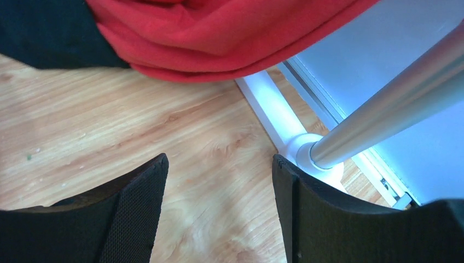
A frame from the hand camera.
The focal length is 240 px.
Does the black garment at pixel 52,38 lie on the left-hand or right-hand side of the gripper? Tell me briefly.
In this image, the black garment at pixel 52,38 sits on the gripper's left.
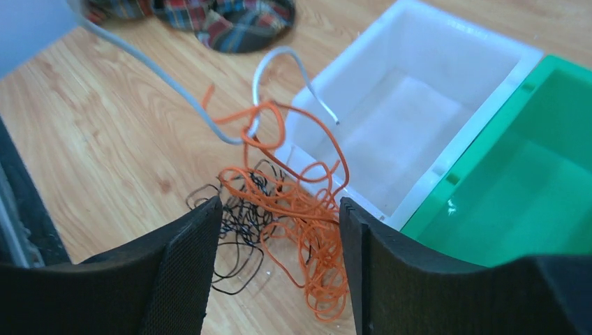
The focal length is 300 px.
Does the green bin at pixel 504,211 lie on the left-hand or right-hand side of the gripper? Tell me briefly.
In this image, the green bin at pixel 504,211 sits on the gripper's right.
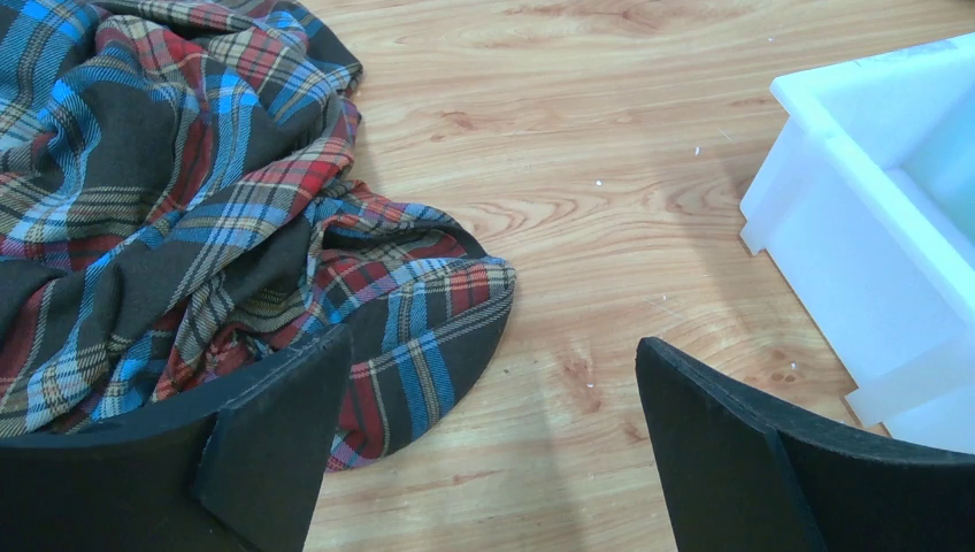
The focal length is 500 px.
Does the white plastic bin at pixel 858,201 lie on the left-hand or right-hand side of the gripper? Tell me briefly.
In this image, the white plastic bin at pixel 858,201 sits on the gripper's right.
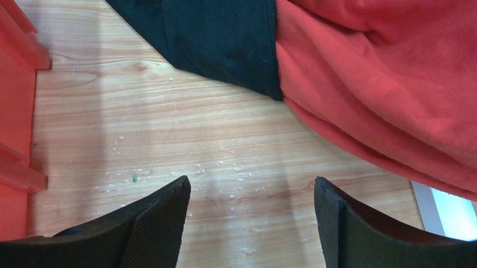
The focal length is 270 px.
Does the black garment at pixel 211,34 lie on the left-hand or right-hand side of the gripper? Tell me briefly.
In this image, the black garment at pixel 211,34 sits on the gripper's left.
